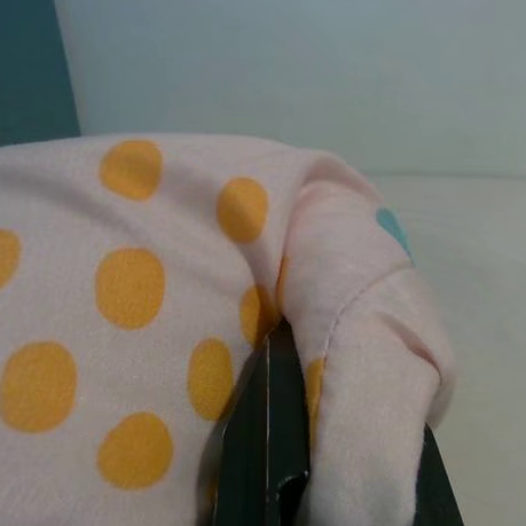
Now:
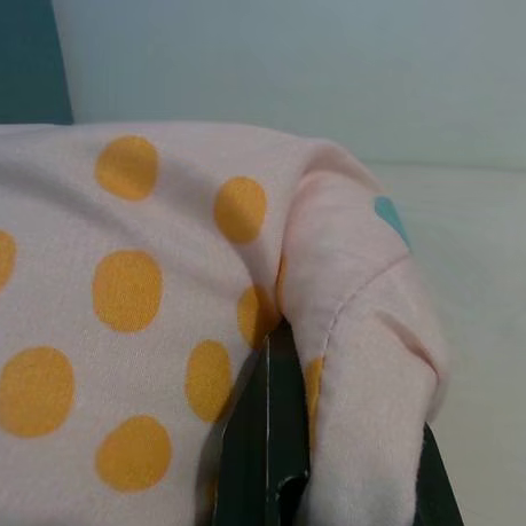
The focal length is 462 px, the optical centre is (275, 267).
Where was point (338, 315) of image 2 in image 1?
moved
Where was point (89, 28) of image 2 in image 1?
[84, 32]
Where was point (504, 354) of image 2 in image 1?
[496, 353]
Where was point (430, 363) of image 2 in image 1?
on the gripper
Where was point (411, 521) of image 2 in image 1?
on the gripper
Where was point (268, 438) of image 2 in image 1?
on the gripper
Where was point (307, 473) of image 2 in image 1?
on the gripper
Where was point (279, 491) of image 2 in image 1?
on the gripper
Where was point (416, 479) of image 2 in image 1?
on the gripper
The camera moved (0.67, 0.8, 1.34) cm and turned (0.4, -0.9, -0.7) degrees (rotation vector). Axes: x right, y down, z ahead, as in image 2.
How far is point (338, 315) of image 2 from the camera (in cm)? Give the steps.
Same point in image 1: it moved, so can't triangulate
Depth ≈ 7.8 cm
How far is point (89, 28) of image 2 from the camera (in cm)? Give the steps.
Same point in image 1: (84, 32)
Lens distortion: small
Corrected for the turn = (84, 32) rotated by (-0.4, 0.9, 0.7) degrees = (96, 35)
Disparity in x = 96 − 89 = 7 px, too small to triangulate
Depth ≈ 81.2 cm
